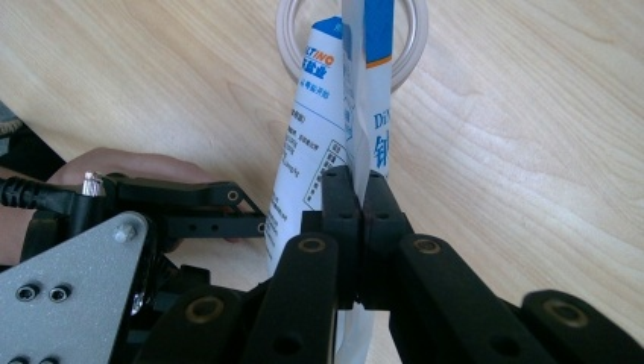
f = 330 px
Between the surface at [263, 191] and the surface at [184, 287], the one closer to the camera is the surface at [184, 287].
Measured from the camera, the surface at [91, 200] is 13.7 centimeters away.
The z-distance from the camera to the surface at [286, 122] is 26.4 centimeters.
